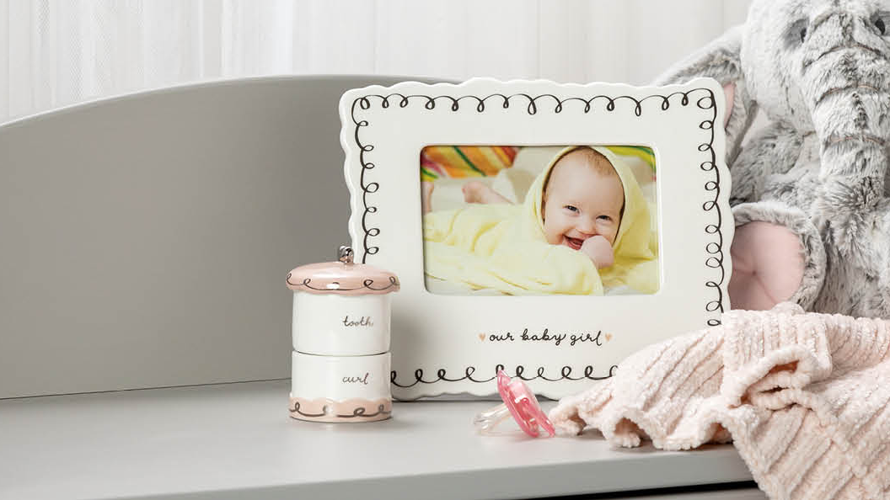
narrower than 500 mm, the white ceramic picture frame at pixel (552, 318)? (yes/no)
yes
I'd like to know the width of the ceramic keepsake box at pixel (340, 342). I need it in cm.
5.4 cm
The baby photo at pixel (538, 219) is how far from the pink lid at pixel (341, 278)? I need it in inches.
6.5 in
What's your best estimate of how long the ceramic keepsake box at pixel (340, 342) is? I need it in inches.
4.0 in
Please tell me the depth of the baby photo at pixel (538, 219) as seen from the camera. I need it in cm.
117.5 cm
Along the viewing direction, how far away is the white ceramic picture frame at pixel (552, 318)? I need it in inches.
45.7 in
